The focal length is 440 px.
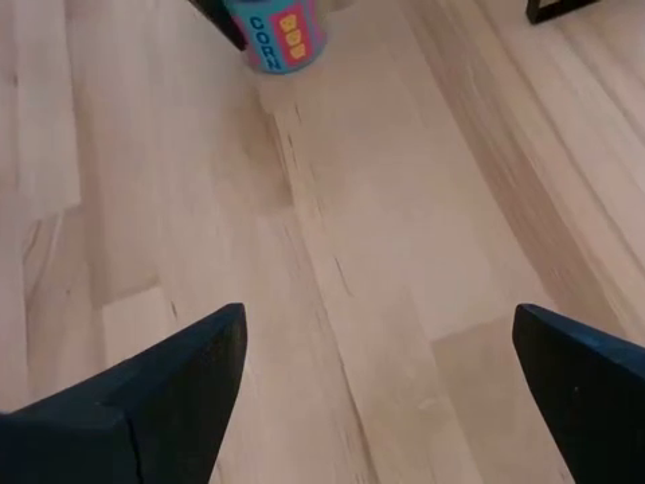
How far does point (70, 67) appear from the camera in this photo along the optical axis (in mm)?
355

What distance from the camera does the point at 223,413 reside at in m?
0.092

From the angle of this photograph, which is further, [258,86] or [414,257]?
[258,86]

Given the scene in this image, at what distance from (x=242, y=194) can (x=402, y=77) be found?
13.0 cm

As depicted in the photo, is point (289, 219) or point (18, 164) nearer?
point (289, 219)

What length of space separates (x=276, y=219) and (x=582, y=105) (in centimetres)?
19.7

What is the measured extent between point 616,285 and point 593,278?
11mm

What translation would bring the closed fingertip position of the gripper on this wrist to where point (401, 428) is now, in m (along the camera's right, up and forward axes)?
(0.023, -0.074, 0.107)

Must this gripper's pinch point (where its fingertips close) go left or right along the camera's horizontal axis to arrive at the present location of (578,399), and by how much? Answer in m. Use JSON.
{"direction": "right", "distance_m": 0.033}

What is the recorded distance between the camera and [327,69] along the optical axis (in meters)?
0.302

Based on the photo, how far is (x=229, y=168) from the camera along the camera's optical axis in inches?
11.43

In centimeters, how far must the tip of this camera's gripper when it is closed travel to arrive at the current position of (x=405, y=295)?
13.3

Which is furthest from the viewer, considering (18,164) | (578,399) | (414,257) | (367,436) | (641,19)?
(18,164)

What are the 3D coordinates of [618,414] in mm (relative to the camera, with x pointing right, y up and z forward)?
(50, -29, 71)

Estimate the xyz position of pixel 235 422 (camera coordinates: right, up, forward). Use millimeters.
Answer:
(-46, -96, 233)

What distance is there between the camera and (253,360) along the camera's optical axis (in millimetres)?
242

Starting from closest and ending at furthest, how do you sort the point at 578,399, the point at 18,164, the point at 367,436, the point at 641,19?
the point at 578,399 → the point at 367,436 → the point at 641,19 → the point at 18,164

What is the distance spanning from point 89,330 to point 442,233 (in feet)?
0.716

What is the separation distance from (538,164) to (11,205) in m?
0.352

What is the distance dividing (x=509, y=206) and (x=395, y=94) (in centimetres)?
10.4

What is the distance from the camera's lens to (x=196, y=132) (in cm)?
30.6

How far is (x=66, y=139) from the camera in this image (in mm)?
329

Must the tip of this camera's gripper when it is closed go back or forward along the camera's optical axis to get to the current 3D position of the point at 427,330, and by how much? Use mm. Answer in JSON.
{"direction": "forward", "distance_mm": 120}

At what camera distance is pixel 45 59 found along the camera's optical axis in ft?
1.196

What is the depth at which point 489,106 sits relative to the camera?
10.50 inches

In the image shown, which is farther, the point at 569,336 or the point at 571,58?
the point at 571,58

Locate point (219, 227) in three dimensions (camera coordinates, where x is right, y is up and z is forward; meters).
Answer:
(-0.064, 0.009, 0.276)
